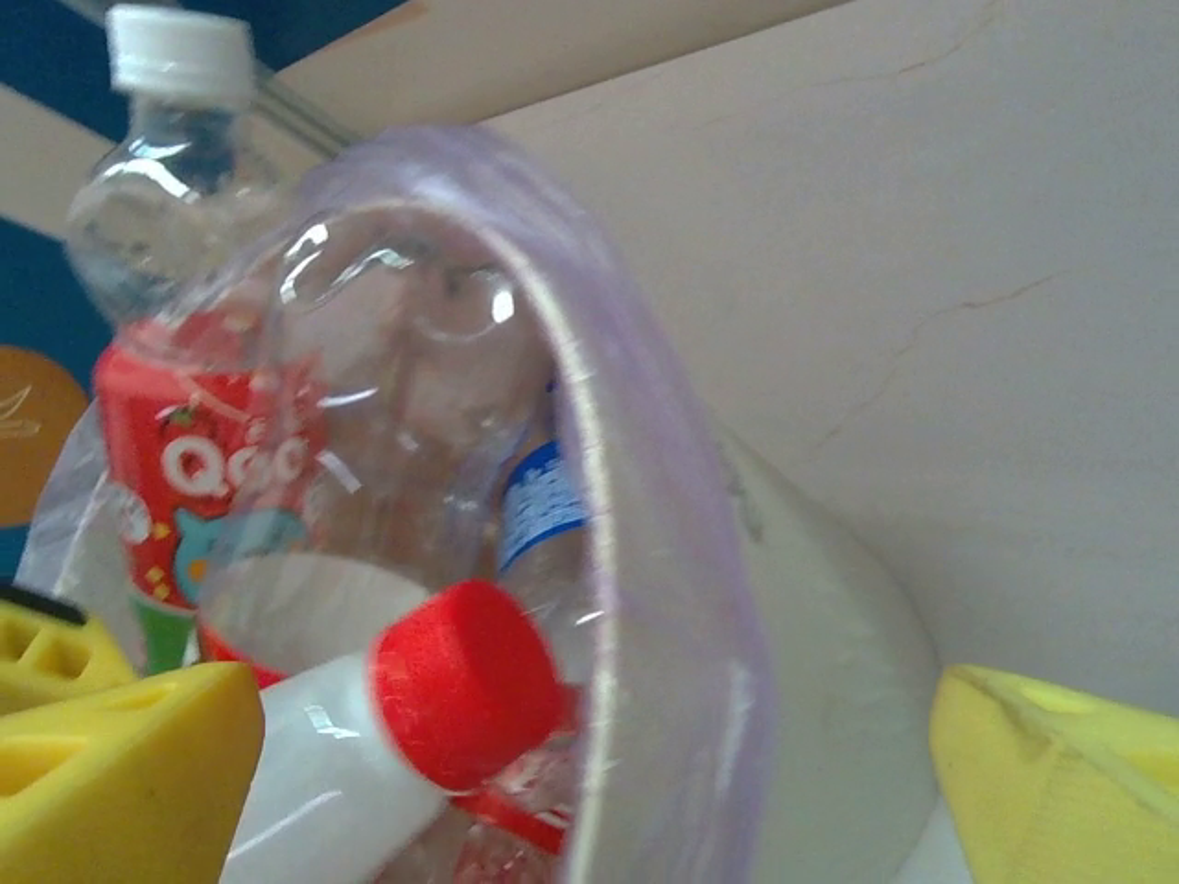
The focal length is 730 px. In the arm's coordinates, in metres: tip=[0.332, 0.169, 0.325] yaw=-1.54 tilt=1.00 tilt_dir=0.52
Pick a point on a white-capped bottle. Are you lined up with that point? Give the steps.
White-capped bottle: pixel (168, 258)
Where the gripper would land if lowered straight down: (708, 706)
Offset right in the image ≈ -0.126 m
Offset up in the image ≈ 0.111 m
Image right, in the arm's axes = (cos(yaw), sin(yaw)) = (cos(-1.54), sin(-1.54)) = (0.031, -1.000)
Image up, in the arm's axes = (-sin(yaw), cos(yaw)) = (1.000, 0.031)
Move = offset right × image right + offset up × image up = -0.126 × (0.031, -1.000) + 0.111 × (1.000, 0.031) = (0.107, 0.129) m
Goal = tip + move = (0.332, 0.169) + (0.107, 0.129) = (0.439, 0.298) m
Length of the move = √(0.107² + 0.129²) = 0.168 m
Lined up (within 0.02 m)? 0.168 ≥ 0.02, so no
